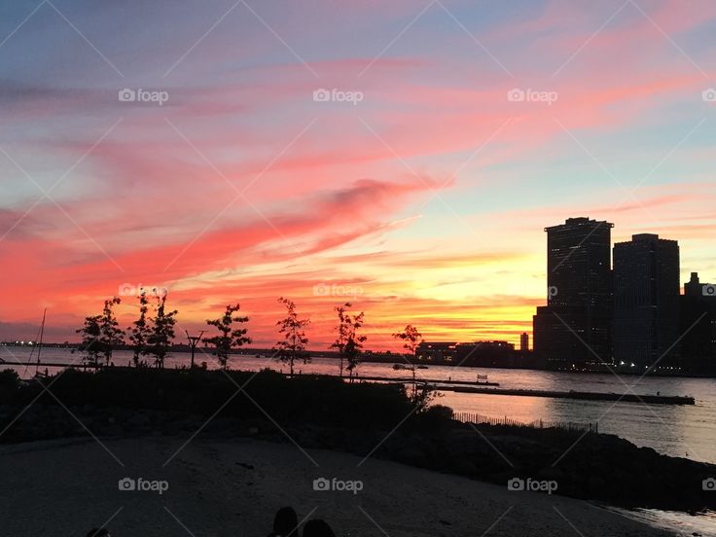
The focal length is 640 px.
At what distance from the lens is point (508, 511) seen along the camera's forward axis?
89.5 feet

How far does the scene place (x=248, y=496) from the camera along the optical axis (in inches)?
923

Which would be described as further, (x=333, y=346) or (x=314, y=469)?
(x=333, y=346)

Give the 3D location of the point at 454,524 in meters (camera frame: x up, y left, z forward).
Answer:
(-9.56, -3.58, 24.18)

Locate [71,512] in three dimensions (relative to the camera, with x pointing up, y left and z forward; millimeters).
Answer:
(-7595, 8914, 19486)

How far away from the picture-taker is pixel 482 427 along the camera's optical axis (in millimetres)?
49376

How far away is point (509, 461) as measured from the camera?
36.2 metres

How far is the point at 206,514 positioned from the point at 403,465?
15.0 metres

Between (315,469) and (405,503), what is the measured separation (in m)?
5.30

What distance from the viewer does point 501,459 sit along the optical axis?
36171mm

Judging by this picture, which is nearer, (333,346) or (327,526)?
(327,526)

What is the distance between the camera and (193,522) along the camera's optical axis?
20.0 m

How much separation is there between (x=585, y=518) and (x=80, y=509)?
66.3 feet

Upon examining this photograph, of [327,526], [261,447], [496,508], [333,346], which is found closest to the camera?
[327,526]

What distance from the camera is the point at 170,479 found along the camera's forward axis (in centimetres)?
2416

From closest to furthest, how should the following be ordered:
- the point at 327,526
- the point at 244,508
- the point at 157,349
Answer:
the point at 327,526 → the point at 244,508 → the point at 157,349

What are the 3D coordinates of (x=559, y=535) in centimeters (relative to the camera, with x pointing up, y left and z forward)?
(-991, -745, 2432)

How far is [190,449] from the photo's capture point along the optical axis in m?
29.4

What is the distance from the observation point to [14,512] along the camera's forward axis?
1906cm

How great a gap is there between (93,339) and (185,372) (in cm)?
2017

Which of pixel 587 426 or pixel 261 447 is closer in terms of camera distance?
pixel 261 447

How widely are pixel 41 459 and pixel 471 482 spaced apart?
65.8 ft

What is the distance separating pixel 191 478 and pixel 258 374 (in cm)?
1815
